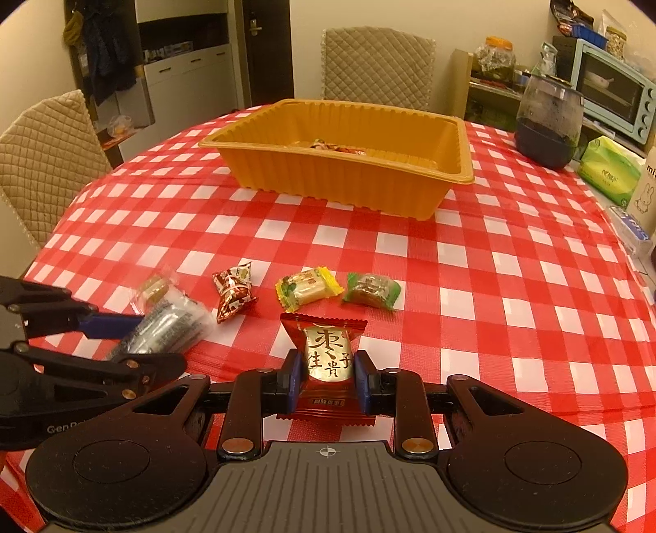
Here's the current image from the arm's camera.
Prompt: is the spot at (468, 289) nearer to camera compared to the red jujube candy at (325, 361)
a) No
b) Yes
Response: a

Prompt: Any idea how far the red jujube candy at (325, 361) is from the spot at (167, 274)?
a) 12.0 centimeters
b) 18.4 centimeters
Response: b

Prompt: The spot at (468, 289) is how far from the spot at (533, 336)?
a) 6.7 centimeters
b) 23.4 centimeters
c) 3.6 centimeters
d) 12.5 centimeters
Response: a

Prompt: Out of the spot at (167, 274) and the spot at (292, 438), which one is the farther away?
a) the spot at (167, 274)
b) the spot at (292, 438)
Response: a

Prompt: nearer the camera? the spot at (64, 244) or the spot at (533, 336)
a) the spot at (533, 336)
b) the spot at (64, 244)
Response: a

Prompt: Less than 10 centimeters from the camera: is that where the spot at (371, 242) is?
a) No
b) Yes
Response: a

